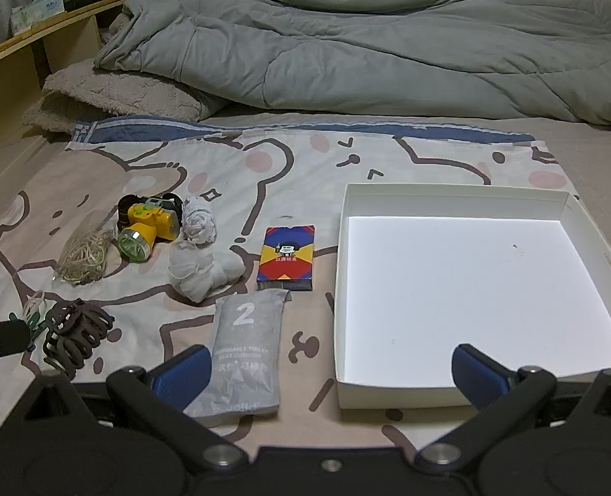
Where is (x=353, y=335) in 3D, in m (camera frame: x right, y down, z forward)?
(0.046, 0.085, 0.352)

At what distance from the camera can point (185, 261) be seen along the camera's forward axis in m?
0.382

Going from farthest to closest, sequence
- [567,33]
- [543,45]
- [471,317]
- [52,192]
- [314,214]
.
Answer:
[567,33]
[543,45]
[52,192]
[314,214]
[471,317]

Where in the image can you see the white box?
(597, 228)

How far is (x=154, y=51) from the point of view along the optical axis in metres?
0.679

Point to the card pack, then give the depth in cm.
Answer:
[287,259], 41.7 cm

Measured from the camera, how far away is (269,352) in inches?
12.66

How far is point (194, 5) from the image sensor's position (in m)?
0.798

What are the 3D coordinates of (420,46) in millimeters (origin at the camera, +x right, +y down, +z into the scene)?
(245, -448, 710)

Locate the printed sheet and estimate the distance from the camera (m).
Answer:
[276,168], 0.568 m

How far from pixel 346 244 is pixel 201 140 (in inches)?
15.30

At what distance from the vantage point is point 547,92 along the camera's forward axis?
2.183ft

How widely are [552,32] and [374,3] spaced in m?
0.515

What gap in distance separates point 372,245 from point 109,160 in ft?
1.754

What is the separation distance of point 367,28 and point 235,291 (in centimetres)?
69.9

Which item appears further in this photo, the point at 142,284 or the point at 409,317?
the point at 142,284

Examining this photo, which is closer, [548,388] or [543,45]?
[548,388]

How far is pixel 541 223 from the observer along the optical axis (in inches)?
17.37

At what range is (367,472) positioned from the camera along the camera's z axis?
5.0 centimetres

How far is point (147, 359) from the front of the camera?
1.134 feet
